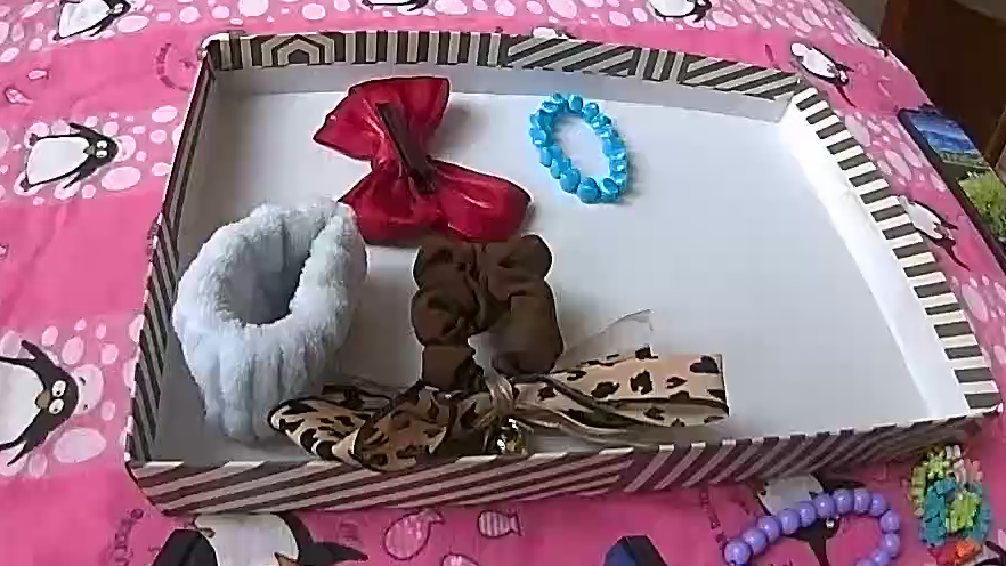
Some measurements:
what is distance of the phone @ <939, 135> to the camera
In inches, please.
about 15.3 in
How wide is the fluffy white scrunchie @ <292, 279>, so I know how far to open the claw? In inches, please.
about 2.1 in
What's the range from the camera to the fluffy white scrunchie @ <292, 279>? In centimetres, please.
about 23.2 cm
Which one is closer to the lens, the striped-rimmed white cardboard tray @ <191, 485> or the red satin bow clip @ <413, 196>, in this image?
the striped-rimmed white cardboard tray
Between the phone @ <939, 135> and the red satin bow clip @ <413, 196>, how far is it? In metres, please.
about 0.419 m
